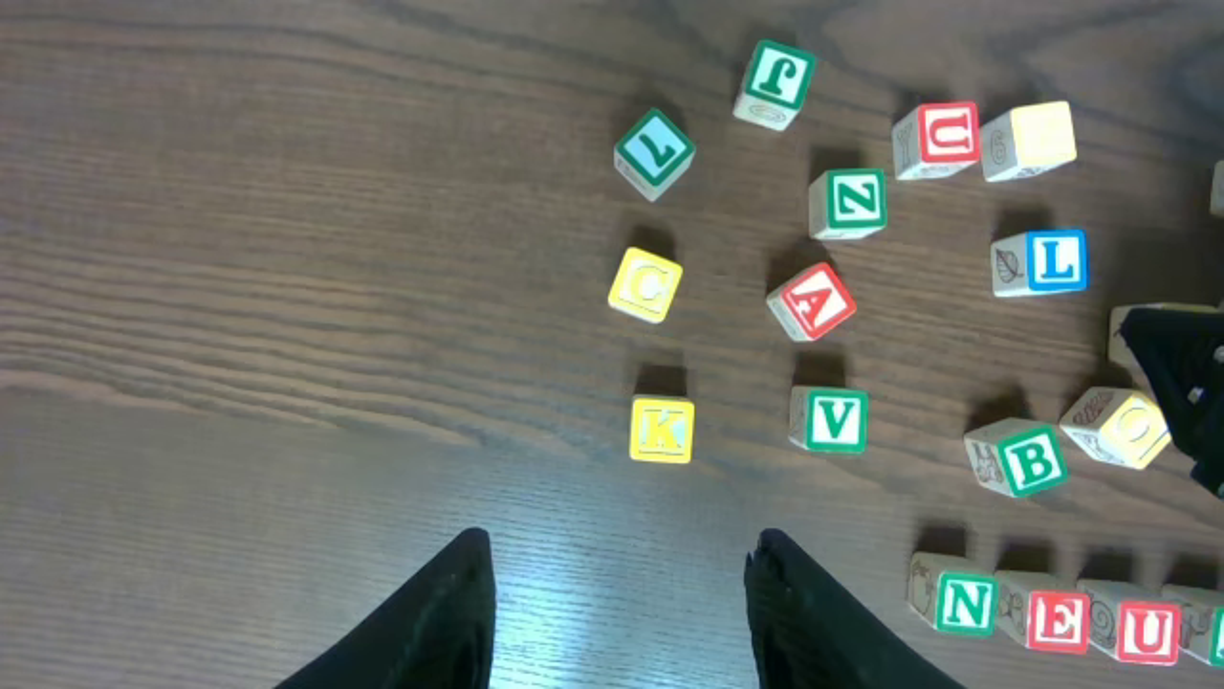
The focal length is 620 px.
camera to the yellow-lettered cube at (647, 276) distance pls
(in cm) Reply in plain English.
The estimated depth of the yellow-lettered cube at (647, 276) from the camera is 30.8 cm.
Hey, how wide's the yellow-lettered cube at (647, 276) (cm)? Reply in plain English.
From the image, the width of the yellow-lettered cube at (647, 276) is estimated at 2.8 cm.
